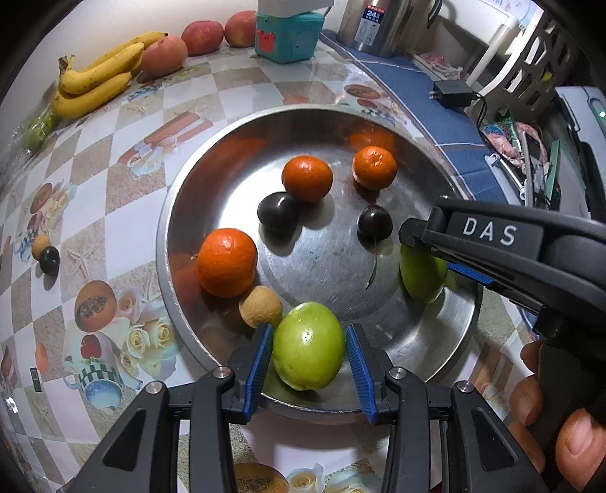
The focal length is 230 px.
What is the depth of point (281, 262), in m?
0.158
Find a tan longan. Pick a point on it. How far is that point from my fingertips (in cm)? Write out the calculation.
Where the fingertips would meet: pixel (306, 327), depth ≈ 13.1 cm
Tan longan: pixel (261, 306), depth ≈ 12.7 cm
Ahead = object depth - fingertip depth = 12.7 - 13.1 = -0.4 cm
Right of the fingertips ≈ -2.5 cm
Down from the fingertips ≈ -1.3 cm
Total distance = √(ahead² + right² + down²) = √((-0.4)² + (-2.5)² + (-1.3)²) = 2.8 cm
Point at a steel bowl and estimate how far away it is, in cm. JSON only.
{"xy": [447, 341], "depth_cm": 13.6}
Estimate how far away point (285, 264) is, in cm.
15.8
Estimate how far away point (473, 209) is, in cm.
5.9
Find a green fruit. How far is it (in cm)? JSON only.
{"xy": [309, 345], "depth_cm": 10.7}
